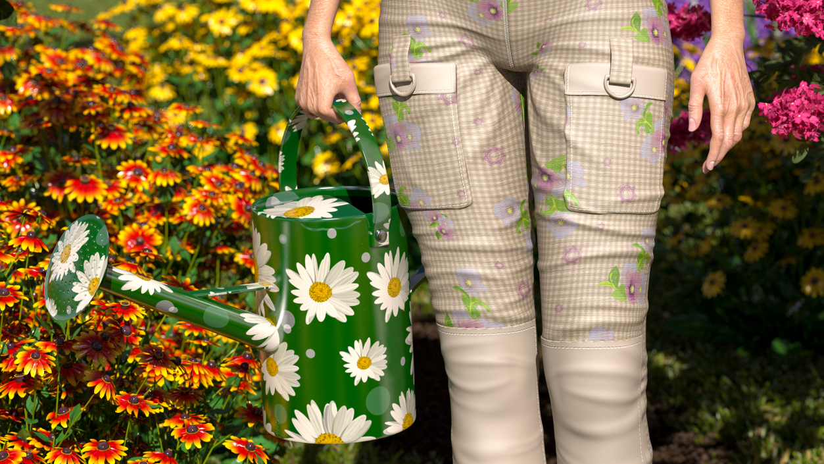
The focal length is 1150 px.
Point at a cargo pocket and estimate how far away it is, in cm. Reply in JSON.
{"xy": [615, 136], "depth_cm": 125.5}
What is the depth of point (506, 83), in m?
1.325
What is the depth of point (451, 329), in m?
1.358
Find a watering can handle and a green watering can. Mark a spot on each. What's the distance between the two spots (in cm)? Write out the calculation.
Watering can handle: pixel (368, 156), depth: about 142.8 cm
Green watering can: pixel (298, 298), depth: about 145.9 cm
Gap in the image plane: about 20.0 cm
Depth gap = 145.9 - 142.8 = 3.1 cm
Total distance = sqrt(gap in the image plane^2 + depth gap^2) = sqrt(20.0^2 + 3.1^2) = 20.2 cm
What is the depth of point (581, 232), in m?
1.272
